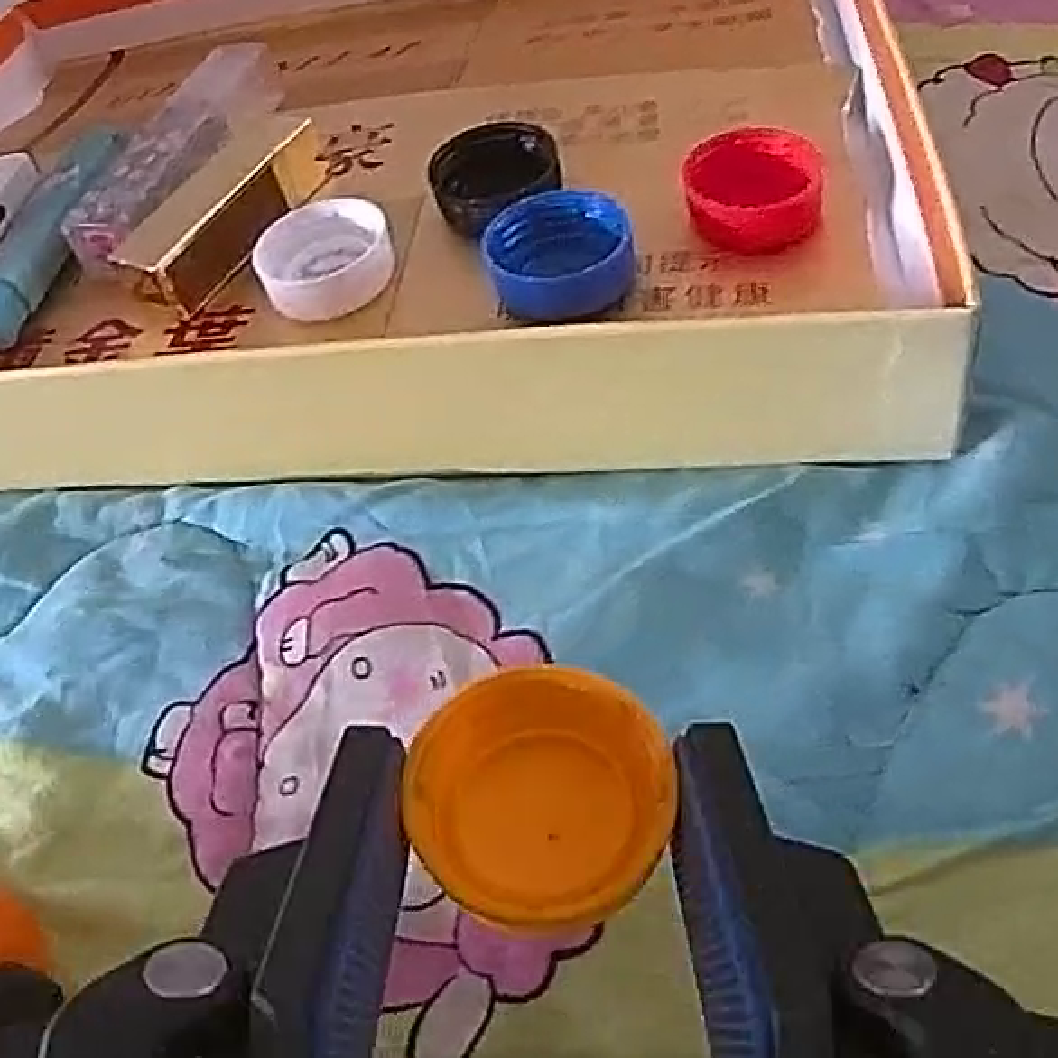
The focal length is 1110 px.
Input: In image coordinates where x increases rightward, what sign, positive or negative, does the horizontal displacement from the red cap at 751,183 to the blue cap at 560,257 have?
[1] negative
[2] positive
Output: 1
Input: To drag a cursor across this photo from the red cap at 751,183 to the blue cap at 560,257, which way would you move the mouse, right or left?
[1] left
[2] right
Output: 1
